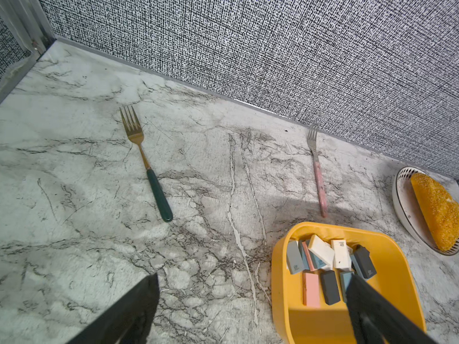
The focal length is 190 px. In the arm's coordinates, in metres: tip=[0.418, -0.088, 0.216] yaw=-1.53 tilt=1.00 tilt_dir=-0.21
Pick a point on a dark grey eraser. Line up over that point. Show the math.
Dark grey eraser: pixel (295, 262)
Where the gripper would land: (195, 283)
Error right in the image ≈ 0.146 m
Error up in the image ≈ 0.028 m
Image right, in the arm's axes = (cos(yaw), sin(yaw)) = (cos(-1.53), sin(-1.53)) = (0.041, -0.999)
Image up, in the arm's axes = (-sin(yaw), cos(yaw)) = (0.999, 0.041)
Move = error right × image right + error up × image up = 0.146 × (0.041, -0.999) + 0.028 × (0.999, 0.041) = (0.034, -0.145) m
New position = tip + move = (0.418, -0.088) + (0.034, -0.145) = (0.452, -0.233) m
Length of the move = √(0.034² + (-0.145)²) = 0.149 m
Lined up before the move (within 0.02 m)? 0.149 ≥ 0.02, so no
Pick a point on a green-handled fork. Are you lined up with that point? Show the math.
Green-handled fork: pixel (134, 132)
Where the gripper would land: (195, 283)
Error right in the image ≈ -0.124 m
Error up in the image ≈ 0.205 m
Image right, in the arm's axes = (cos(yaw), sin(yaw)) = (cos(-1.53), sin(-1.53)) = (0.041, -0.999)
Image up, in the arm's axes = (-sin(yaw), cos(yaw)) = (0.999, 0.041)
Move = error right × image right + error up × image up = -0.124 × (0.041, -0.999) + 0.205 × (0.999, 0.041) = (0.200, 0.132) m
New position = tip + move = (0.418, -0.088) + (0.200, 0.132) = (0.618, 0.044) m
Length of the move = √(0.200² + 0.132²) = 0.240 m
Lined up (within 0.02 m)? 0.240 ≥ 0.02, so no
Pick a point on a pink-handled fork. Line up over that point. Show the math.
Pink-handled fork: pixel (312, 135)
Where the gripper would land: (195, 283)
Error right in the image ≈ 0.236 m
Error up in the image ≈ 0.294 m
Image right, in the arm's axes = (cos(yaw), sin(yaw)) = (cos(-1.53), sin(-1.53)) = (0.041, -0.999)
Image up, in the arm's axes = (-sin(yaw), cos(yaw)) = (0.999, 0.041)
Move = error right × image right + error up × image up = 0.236 × (0.041, -0.999) + 0.294 × (0.999, 0.041) = (0.303, -0.224) m
New position = tip + move = (0.418, -0.088) + (0.303, -0.224) = (0.721, -0.312) m
Length of the move = √(0.303² + (-0.224)²) = 0.377 m
Lined up before the move (within 0.02 m)? 0.377 ≥ 0.02, so no
